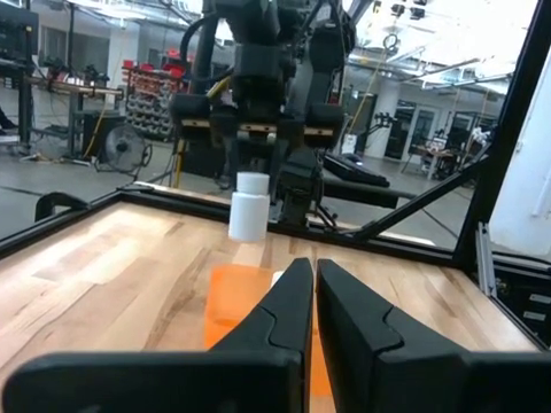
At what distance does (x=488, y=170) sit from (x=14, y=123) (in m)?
4.723

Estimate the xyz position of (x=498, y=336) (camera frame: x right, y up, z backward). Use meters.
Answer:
(0.360, -0.210, -0.587)

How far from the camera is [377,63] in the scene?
4.708 meters

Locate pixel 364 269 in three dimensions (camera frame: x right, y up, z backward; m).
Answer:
(0.176, -0.124, -0.731)

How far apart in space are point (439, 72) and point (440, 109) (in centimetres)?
45.1

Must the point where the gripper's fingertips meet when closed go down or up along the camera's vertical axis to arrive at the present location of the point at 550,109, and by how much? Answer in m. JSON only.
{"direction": "up", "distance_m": 0.916}

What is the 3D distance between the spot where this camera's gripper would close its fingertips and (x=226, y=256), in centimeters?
55.6

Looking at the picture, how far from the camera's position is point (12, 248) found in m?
0.526

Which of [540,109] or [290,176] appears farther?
[540,109]

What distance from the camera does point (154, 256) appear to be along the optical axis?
0.601m

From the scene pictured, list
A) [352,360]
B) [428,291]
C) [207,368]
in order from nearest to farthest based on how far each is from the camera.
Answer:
[207,368] → [352,360] → [428,291]

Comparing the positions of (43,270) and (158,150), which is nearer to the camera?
(43,270)

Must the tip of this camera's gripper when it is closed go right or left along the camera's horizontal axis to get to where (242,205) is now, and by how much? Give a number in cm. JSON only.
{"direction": "left", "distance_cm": 4.4}

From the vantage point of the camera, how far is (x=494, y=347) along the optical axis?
1.822 ft

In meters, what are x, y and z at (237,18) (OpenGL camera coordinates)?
(-0.035, 0.169, -0.335)

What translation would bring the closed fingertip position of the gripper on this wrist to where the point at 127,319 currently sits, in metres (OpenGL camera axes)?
(-0.188, -0.115, -0.334)

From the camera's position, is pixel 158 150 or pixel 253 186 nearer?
pixel 253 186

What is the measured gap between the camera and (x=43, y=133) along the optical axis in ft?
13.138

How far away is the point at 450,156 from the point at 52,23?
16.219 ft

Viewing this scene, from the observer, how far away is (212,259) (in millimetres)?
628

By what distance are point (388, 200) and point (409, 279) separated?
0.534 m

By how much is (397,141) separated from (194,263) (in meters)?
4.729

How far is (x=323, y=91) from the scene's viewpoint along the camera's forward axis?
0.686 m

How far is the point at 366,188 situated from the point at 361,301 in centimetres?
118.6

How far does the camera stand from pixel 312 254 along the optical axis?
74.1 centimetres

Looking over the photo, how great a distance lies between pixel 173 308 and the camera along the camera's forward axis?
1.586 feet

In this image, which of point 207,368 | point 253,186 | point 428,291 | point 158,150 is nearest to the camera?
point 207,368
